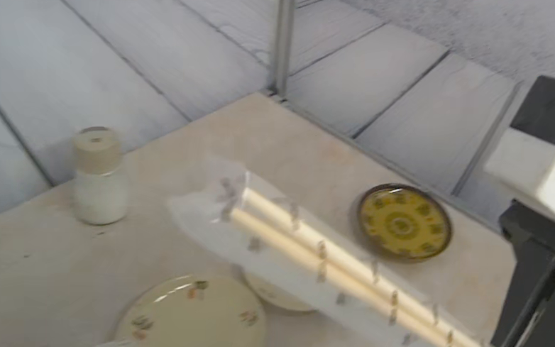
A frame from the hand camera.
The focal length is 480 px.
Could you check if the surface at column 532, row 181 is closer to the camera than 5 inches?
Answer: No
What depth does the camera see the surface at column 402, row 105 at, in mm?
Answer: About 826 millimeters from the camera.
